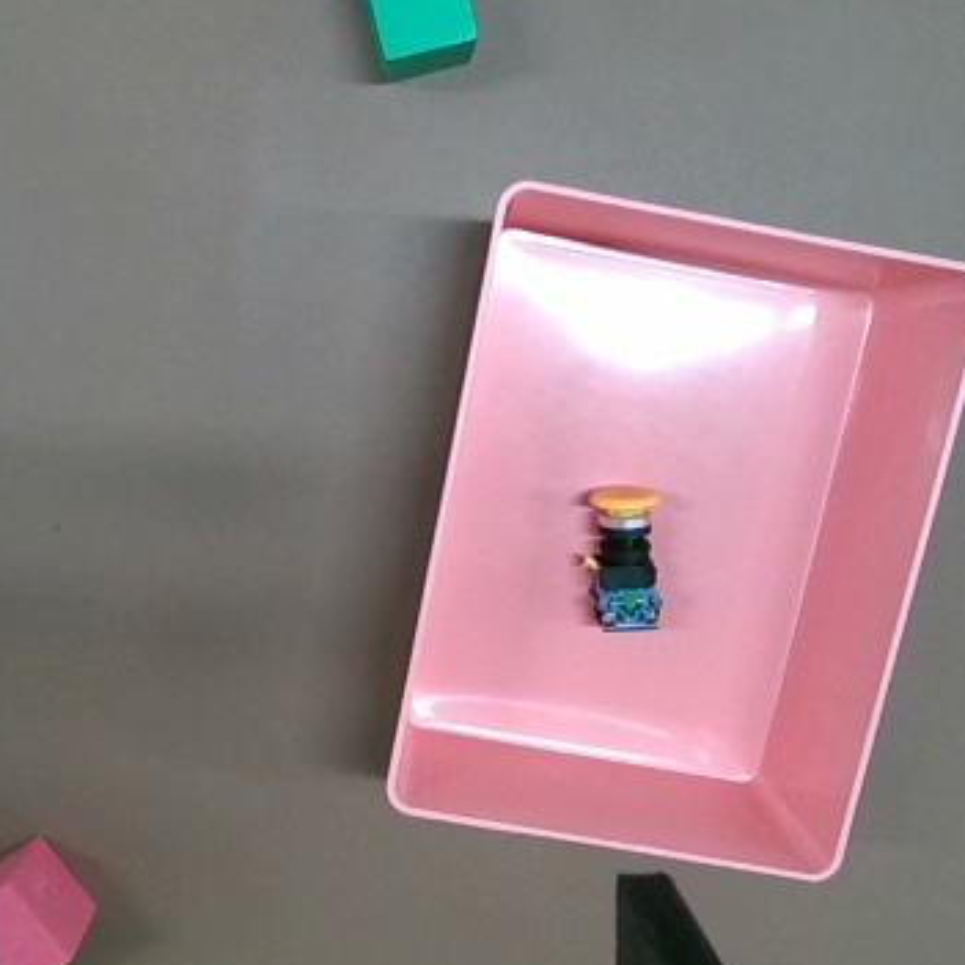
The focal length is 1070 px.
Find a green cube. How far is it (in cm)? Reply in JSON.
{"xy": [416, 6], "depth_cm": 54.1}
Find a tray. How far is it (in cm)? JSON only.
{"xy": [441, 531], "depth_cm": 57.5}
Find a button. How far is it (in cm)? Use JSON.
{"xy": [622, 564], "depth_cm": 60.0}
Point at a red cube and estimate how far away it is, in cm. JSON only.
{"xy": [34, 914], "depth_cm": 60.3}
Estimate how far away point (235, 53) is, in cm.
58.6
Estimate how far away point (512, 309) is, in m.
0.605
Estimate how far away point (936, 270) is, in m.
0.524
